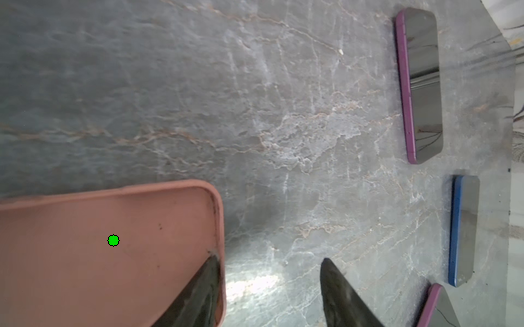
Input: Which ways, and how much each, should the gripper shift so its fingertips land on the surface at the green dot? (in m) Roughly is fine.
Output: 0.07 m to the left / 0.02 m up / 0.01 m back
